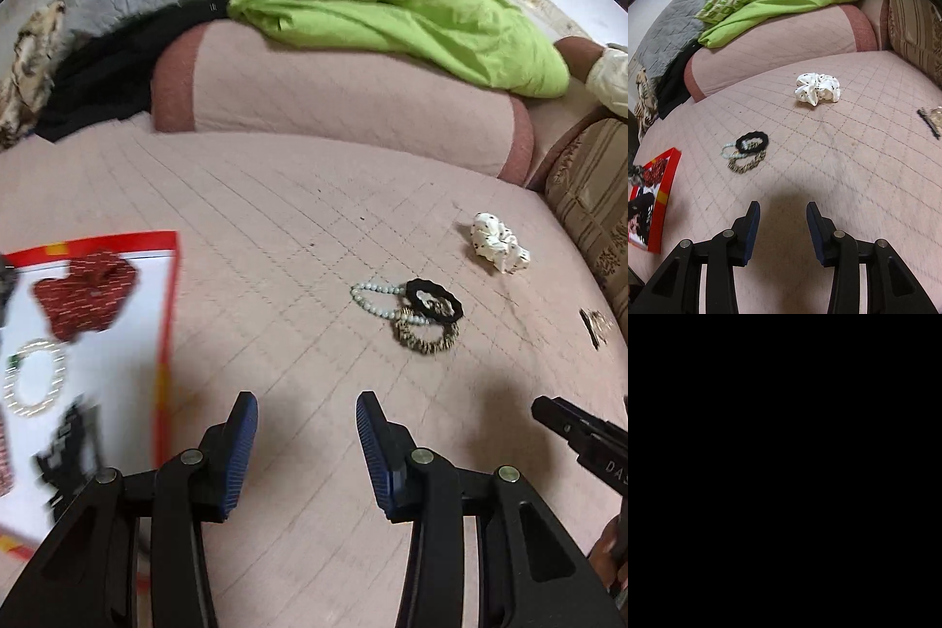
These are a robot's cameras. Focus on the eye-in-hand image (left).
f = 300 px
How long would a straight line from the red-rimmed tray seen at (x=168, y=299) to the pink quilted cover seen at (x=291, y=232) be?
The estimated distance from the pink quilted cover seen at (x=291, y=232) to the red-rimmed tray seen at (x=168, y=299) is 14.5 cm.
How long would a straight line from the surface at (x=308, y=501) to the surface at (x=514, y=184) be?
The estimated distance from the surface at (x=514, y=184) to the surface at (x=308, y=501) is 71.2 cm.
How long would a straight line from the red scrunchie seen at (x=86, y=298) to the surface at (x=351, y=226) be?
The estimated distance from the surface at (x=351, y=226) to the red scrunchie seen at (x=86, y=298) is 26.1 cm.
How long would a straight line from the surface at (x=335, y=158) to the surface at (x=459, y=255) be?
The estimated distance from the surface at (x=459, y=255) to the surface at (x=335, y=158) is 22.4 cm.
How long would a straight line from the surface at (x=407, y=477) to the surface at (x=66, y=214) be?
The estimated distance from the surface at (x=66, y=214) to the surface at (x=407, y=477) is 42.4 cm.
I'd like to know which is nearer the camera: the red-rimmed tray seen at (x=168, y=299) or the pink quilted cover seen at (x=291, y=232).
Of the red-rimmed tray seen at (x=168, y=299) and the pink quilted cover seen at (x=291, y=232), nearest the camera position is the red-rimmed tray.
